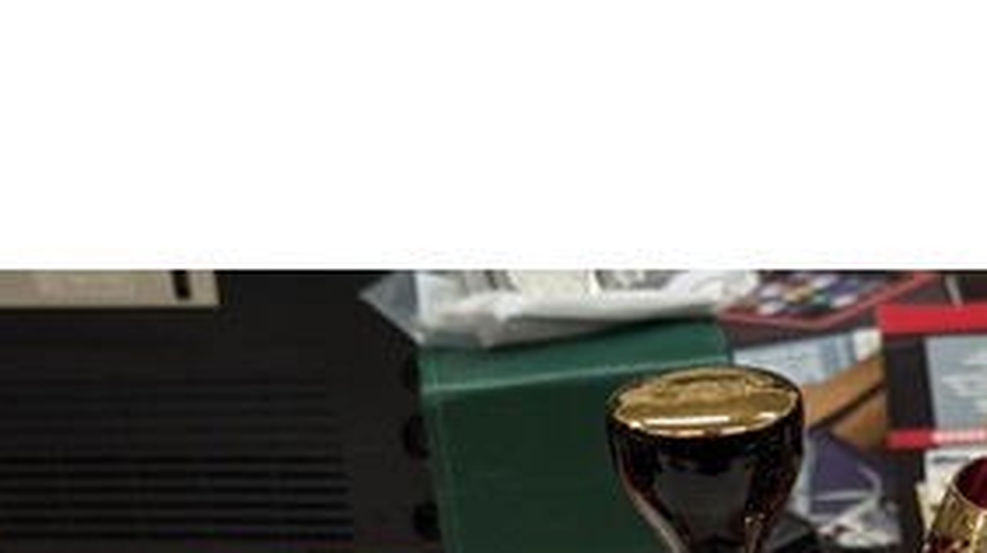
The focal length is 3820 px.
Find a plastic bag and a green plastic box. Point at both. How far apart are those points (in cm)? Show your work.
Plastic bag: at (544, 302), depth: about 96.2 cm
Green plastic box: at (544, 453), depth: about 95.4 cm
Offset in the image plane: about 3.9 cm
Depth offset = 96.2 - 95.4 = 0.8 cm
Straight-line distance = sqrt(offset in the image plane^2 + depth offset^2) = sqrt(3.9^2 + 0.8^2) = 4.0 cm
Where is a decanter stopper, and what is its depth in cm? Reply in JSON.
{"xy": [712, 488], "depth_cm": 76.2}
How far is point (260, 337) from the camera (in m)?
1.060
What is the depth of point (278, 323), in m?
1.058
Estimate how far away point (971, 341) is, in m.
1.212
